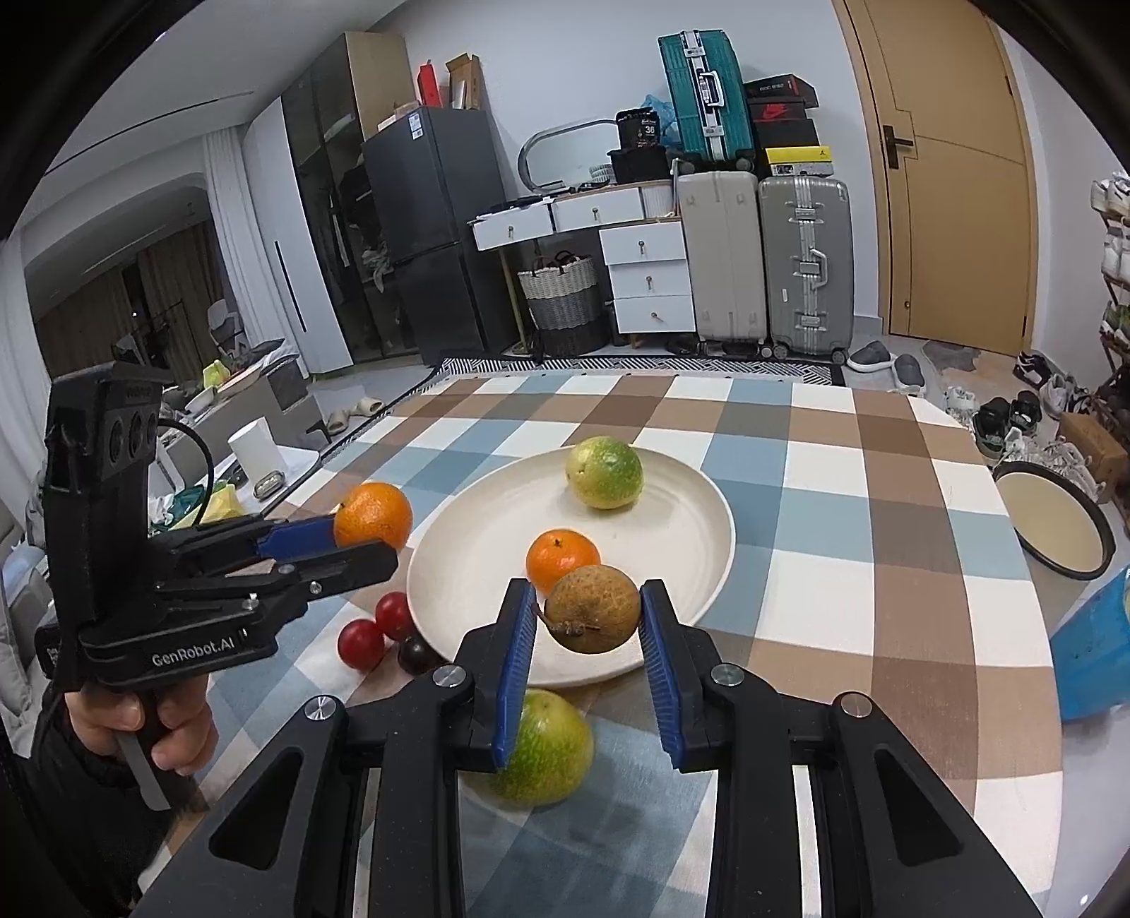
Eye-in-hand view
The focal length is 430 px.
I'm wondering whether the yellow-green citrus located at (603,472) is less wide than 1 inch. Reply YES or NO. NO
Next: the small brown fruit located at (594,610) or the yellow-green citrus located at (603,472), which is closer to the camera? the small brown fruit
What's the distance from my viewpoint to the green citrus located at (549,748)? Say it as you would aloud. five inches
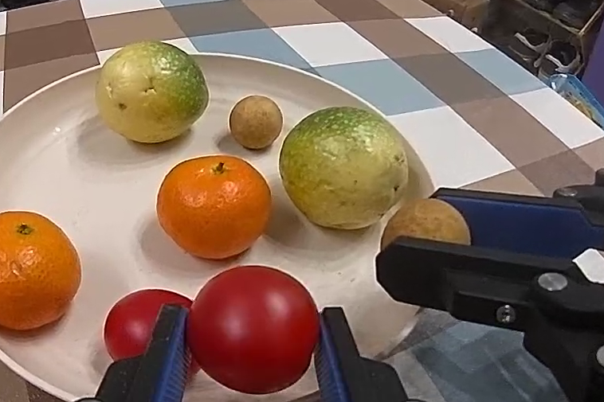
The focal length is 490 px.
I'm wondering whether the small brown fruit located at (256,122) is less wide than 2 inches. Reply YES or NO. YES
Next: the brown round fruit located at (425,224) or the small brown fruit located at (256,122), which is closer to the camera? the brown round fruit
What's the distance from my viewpoint to the red tomato located at (131,327)? Say it as you would aloud. six inches
